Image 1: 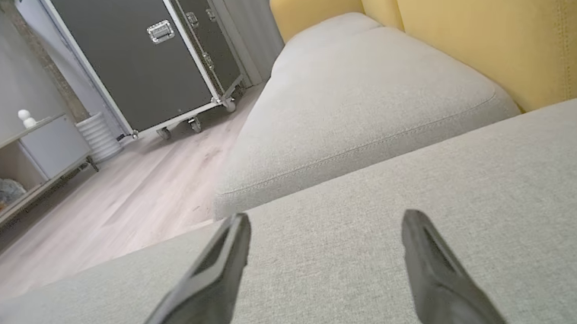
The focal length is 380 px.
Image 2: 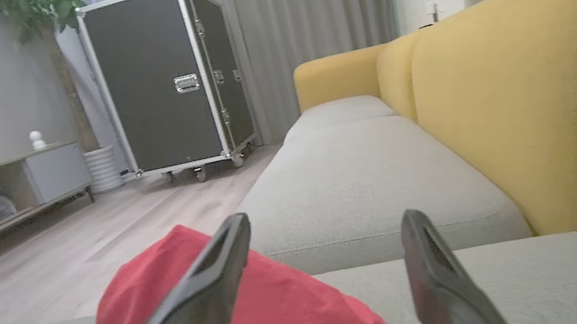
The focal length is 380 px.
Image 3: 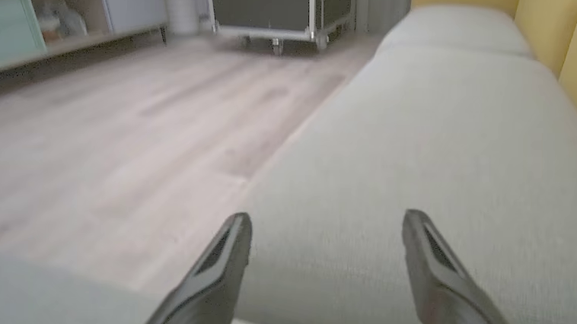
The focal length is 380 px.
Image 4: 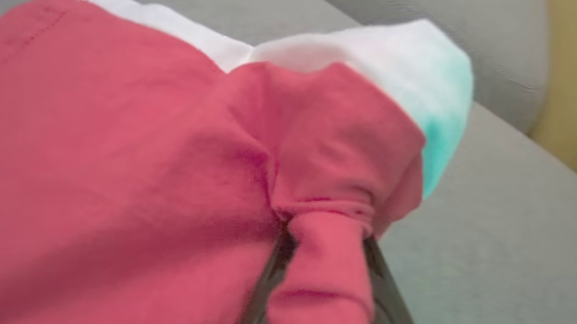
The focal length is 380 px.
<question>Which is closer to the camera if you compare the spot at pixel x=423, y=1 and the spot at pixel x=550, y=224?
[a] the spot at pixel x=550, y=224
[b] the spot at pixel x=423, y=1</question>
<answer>[a]</answer>
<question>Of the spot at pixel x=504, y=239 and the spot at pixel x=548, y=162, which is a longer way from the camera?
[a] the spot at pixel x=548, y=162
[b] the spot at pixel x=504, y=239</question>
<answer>[a]</answer>
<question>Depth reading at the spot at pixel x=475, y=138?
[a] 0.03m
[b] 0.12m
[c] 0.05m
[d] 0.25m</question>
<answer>[d]</answer>
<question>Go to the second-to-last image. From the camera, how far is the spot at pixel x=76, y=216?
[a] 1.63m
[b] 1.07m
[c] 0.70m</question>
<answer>[b]</answer>
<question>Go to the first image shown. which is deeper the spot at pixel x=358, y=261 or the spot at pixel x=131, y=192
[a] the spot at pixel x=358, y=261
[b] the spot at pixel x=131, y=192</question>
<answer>[b]</answer>
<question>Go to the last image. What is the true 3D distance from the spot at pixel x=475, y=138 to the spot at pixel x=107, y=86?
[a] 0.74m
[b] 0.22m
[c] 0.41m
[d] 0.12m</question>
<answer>[b]</answer>
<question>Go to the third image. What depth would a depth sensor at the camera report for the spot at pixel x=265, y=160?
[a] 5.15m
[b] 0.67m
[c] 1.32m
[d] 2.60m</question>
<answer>[c]</answer>
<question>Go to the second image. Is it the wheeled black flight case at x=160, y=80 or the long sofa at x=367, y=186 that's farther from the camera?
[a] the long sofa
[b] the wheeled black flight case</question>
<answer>[b]</answer>
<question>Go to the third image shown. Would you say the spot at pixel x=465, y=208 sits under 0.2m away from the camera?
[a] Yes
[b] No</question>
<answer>[b]</answer>
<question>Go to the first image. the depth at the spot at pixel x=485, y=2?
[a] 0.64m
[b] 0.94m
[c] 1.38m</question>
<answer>[a]</answer>
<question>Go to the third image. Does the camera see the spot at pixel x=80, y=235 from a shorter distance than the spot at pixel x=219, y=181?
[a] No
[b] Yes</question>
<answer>[b]</answer>
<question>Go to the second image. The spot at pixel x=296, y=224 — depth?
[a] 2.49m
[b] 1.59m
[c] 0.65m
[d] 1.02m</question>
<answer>[c]</answer>
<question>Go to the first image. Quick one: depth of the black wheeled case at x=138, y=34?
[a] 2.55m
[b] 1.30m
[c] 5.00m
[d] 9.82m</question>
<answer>[a]</answer>
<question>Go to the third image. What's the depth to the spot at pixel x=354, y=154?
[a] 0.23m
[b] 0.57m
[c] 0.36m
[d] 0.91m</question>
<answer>[b]</answer>
